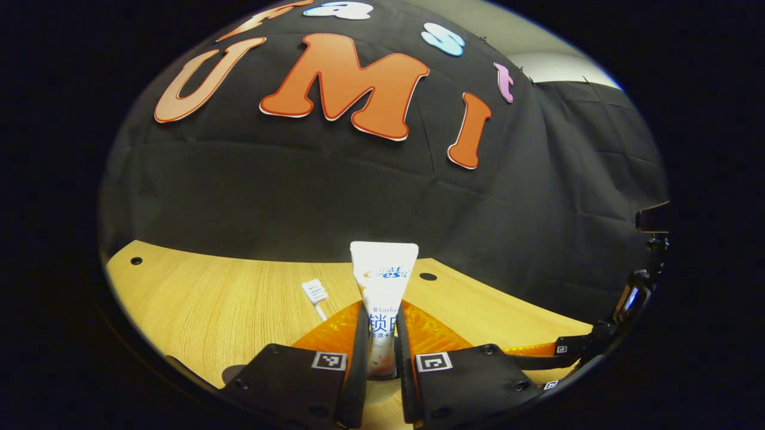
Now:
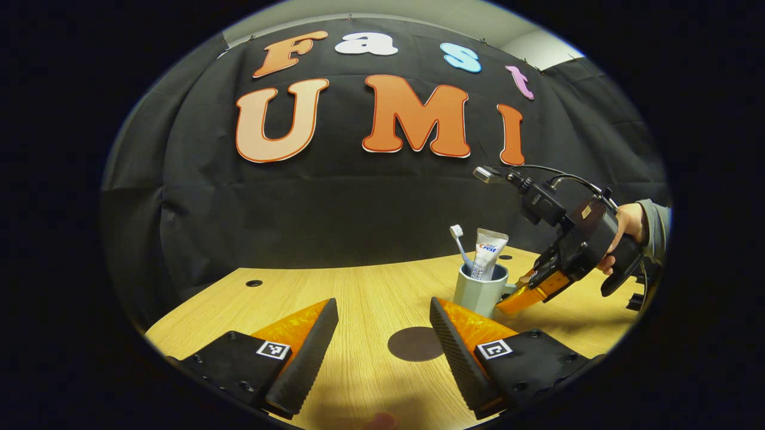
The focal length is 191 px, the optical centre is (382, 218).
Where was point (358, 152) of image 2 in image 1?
[254, 114]
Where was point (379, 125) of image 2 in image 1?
[291, 83]
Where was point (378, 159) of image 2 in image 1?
[277, 126]
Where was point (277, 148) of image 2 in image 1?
[179, 107]
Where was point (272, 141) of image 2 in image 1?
[179, 100]
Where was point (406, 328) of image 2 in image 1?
[244, 363]
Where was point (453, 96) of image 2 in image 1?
[409, 67]
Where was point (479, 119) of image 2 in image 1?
[434, 101]
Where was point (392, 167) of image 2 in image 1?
[293, 138]
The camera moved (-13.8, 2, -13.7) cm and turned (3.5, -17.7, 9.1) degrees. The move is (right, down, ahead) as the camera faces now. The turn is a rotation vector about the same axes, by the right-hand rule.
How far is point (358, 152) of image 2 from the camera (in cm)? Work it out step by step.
In image 1: (254, 114)
Lens distortion: too large to triangulate
Depth ≈ 51.2 cm
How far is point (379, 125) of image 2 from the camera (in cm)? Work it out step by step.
In image 1: (291, 83)
Lens distortion: too large to triangulate
Depth ≈ 49.8 cm
